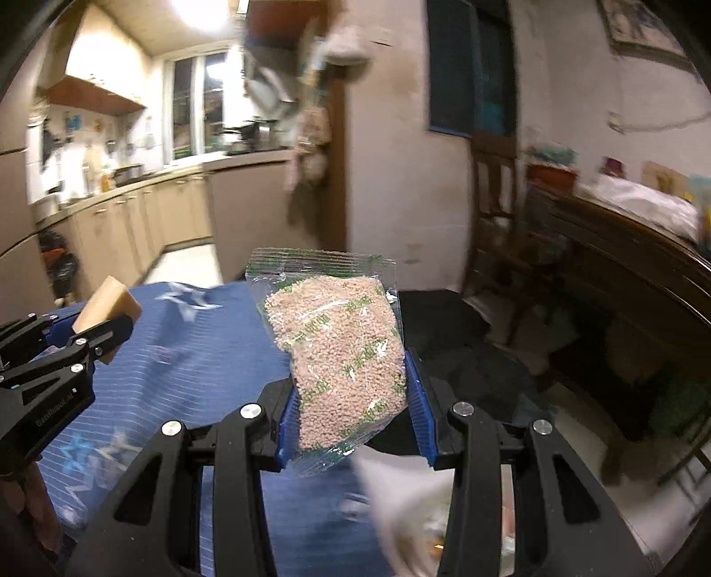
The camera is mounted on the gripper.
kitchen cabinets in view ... Yes
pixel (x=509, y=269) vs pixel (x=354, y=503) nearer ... Pixel (x=354, y=503)
